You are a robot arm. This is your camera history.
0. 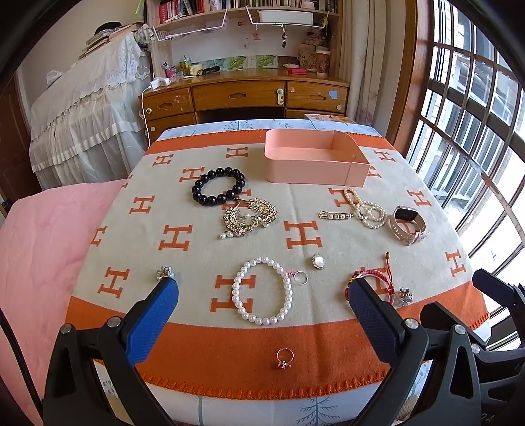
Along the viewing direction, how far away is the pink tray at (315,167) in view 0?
About 30.5 cm.
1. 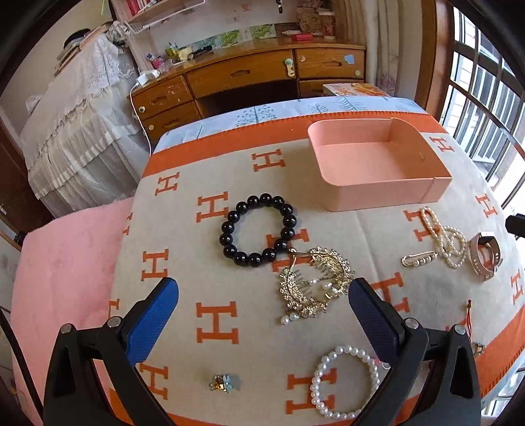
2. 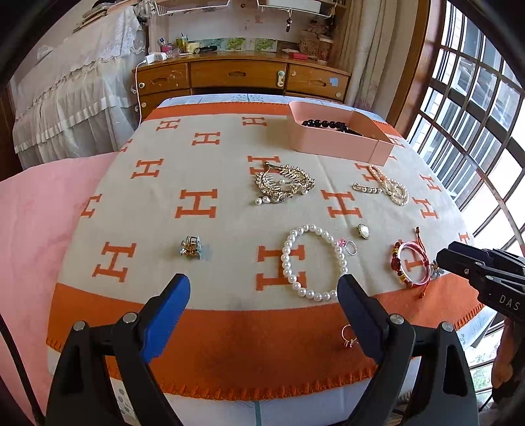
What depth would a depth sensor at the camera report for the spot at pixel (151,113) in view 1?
About 82.0 cm.
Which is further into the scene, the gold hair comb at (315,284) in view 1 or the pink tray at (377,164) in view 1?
The pink tray.
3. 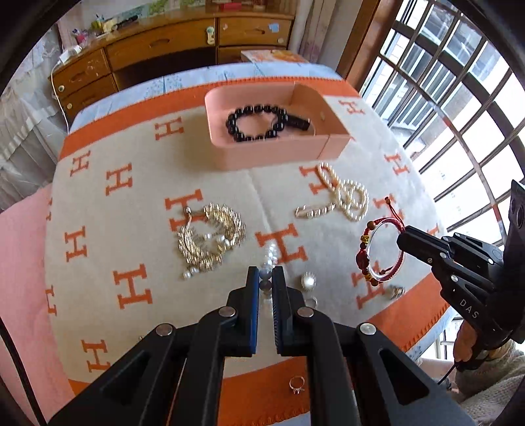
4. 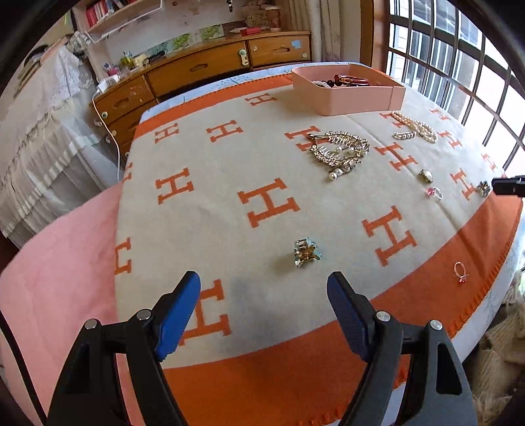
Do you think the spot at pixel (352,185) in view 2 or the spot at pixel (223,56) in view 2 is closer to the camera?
The spot at pixel (352,185) in view 2.
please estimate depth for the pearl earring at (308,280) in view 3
About 20.0 cm.
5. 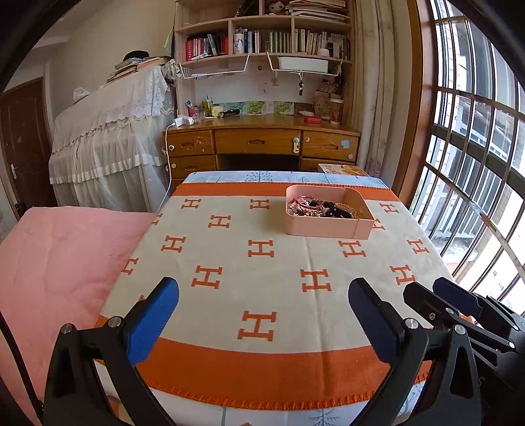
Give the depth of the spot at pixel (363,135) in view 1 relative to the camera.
About 26.4 cm.
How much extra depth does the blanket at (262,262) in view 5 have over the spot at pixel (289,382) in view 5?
About 15.8 cm.
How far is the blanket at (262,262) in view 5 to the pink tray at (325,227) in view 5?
About 13.6 cm.
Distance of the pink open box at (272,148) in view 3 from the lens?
About 22.3 cm.
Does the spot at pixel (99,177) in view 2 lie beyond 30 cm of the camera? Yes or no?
Yes.
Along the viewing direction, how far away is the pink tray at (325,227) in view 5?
About 37.2 cm.
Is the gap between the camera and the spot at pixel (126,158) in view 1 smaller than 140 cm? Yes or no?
Yes.
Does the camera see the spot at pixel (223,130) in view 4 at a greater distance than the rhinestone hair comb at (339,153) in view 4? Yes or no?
Yes.
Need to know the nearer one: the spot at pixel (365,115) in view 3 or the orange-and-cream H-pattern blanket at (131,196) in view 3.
The orange-and-cream H-pattern blanket at (131,196) in view 3.
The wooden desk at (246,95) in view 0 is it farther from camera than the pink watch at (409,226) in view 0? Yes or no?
Yes.
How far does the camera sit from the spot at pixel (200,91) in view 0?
About 86.8 cm.
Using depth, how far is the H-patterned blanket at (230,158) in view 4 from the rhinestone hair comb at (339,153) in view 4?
About 12.9 cm.
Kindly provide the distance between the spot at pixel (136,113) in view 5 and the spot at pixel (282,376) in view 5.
About 147.8 cm.
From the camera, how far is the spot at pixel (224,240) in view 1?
About 22.1 cm.
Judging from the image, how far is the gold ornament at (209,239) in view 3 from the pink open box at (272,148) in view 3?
About 12.4 cm.
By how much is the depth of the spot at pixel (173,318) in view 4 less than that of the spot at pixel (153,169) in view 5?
108.1 cm.
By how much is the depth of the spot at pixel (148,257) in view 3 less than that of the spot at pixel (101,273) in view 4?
12.1 cm.
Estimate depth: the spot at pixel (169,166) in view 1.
About 34.0 cm.
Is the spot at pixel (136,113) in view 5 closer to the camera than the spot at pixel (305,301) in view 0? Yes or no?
No.
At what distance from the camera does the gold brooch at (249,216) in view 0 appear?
About 28.4 cm.
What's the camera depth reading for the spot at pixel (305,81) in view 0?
About 81.7 cm.
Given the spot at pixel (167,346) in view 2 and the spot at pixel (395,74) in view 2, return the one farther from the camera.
The spot at pixel (395,74) in view 2.
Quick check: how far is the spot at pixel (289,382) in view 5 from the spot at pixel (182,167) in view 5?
About 126.6 cm.
